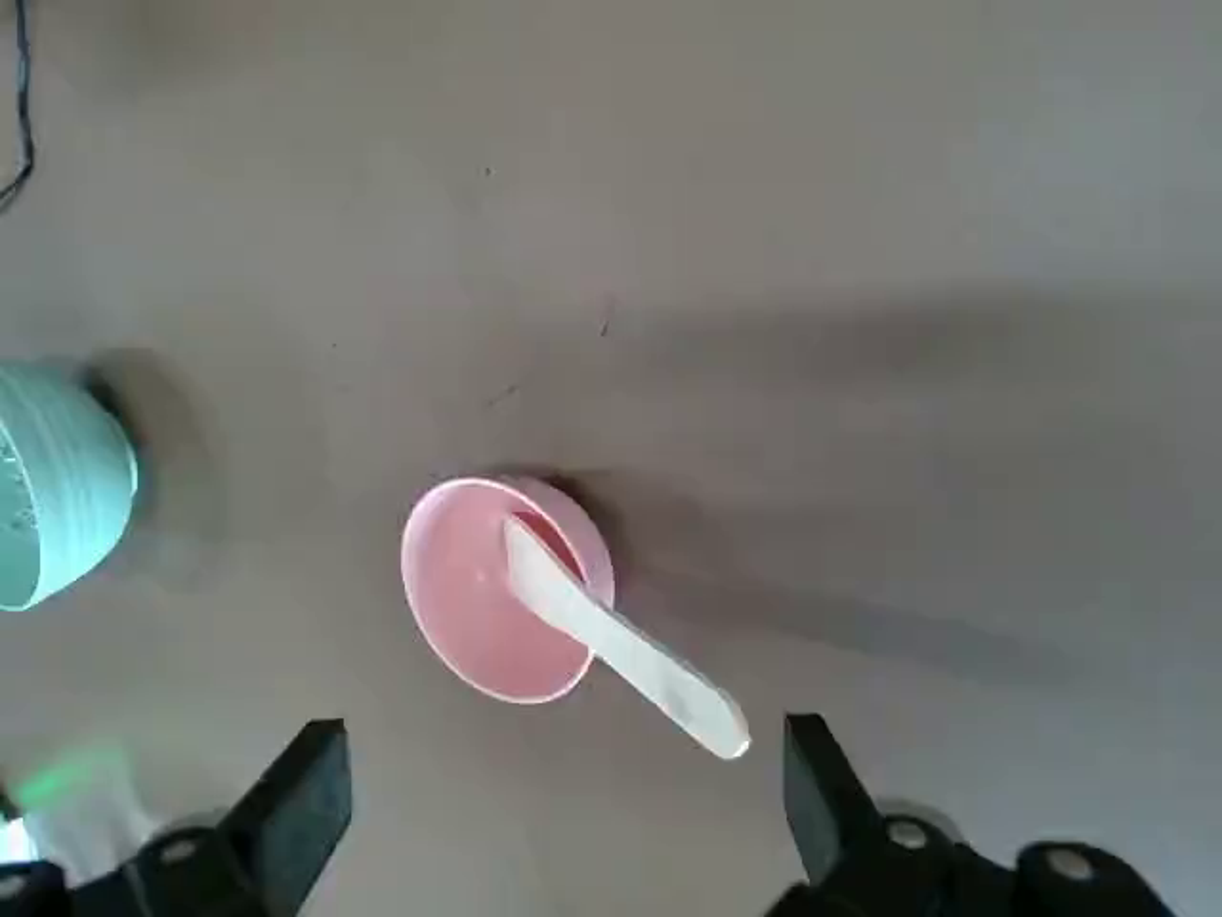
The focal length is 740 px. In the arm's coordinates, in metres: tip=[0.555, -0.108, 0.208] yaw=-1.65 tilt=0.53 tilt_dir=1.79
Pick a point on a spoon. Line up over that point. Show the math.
Spoon: pixel (631, 650)
Where the gripper would land: (820, 475)
Error right in the image ≈ -0.055 m
Error up in the image ≈ -0.063 m
Image right, in the arm's axes = (cos(yaw), sin(yaw)) = (cos(-1.65), sin(-1.65)) = (-0.079, -0.997)
Image up, in the arm's axes = (-sin(yaw), cos(yaw)) = (0.997, -0.079)
Move = error right × image right + error up × image up = -0.055 × (-0.079, -0.997) + (-0.063) × (0.997, -0.079) = (-0.058, 0.060) m
New position = tip + move = (0.555, -0.108) + (-0.058, 0.060) = (0.497, -0.048) m
Length of the move = √((-0.058)² + 0.060²) = 0.083 m
Already lined up (within 0.02 m)? 0.083 ≥ 0.02, so no
